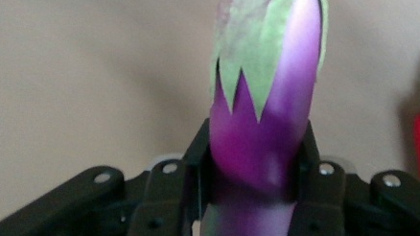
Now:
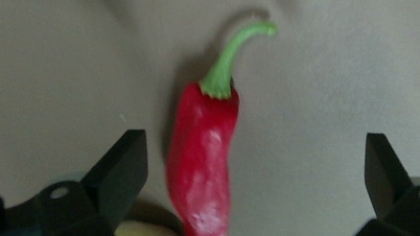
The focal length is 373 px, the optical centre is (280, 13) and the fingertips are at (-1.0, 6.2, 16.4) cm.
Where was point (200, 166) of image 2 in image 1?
out of view
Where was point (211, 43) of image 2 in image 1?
[416, 80]
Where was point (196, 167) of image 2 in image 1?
out of view
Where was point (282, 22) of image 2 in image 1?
out of view
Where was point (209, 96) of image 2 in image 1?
out of view
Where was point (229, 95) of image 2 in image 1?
out of view
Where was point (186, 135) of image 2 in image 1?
out of view
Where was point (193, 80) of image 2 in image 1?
[417, 111]
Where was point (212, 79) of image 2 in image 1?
out of view
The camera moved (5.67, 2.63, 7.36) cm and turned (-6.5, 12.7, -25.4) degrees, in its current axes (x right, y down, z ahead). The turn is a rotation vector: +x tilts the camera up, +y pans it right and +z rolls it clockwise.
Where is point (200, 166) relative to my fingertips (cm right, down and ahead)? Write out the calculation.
Same point in image 1: out of view, so can't triangulate
Estimated depth ≈ 20.7 cm
Right of the camera = (x − centre x) × depth / focal length = (200 − 280) × 20.7 / 373 = -4.4 cm
Down from the camera = (y − centre y) × depth / focal length = (166 − 13) × 20.7 / 373 = 8.5 cm
Offset = (right, down, depth) − fingertips = (-4.4, 8.5, 20.7) − (-1.0, 6.2, 16.4) = (-3.4, 2.3, 4.3) cm
Between the fingers? no
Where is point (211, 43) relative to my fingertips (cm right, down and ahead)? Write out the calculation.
Same point in image 1: (416, 80)
Lens distortion: small
Without the rotation = (416, 80) rotated by (6.5, -12.7, 25.4) degrees = (299, 67)
Parallax in x = 299 − 211 = 88 px
Pixels from centre = 299 − 280 = 19 px
Depth = (focal length × move right − pixels from centre × move ahead) / parallax = (373 × 5.67 − 19 × 7.36) / 88 = (2114.91 − 139.84) / 88 = 1975.07 / 88 = 22.4 cm
Right of the camera = (x − centre x) × depth / focal length = (211 − 280) × 22.4 / 373 = -4.1 cm
Down from the camera = (y − centre y) × depth / focal length = (43 − 13) × 22.4 / 373 = 1.8 cm
Offset = (right, down, depth) − fingertips = (-4.1, 1.8, 22.4) − (-1.0, 6.2, 16.4) = (-3.1, -4.4, 6.0) cm
Between the fingers? no
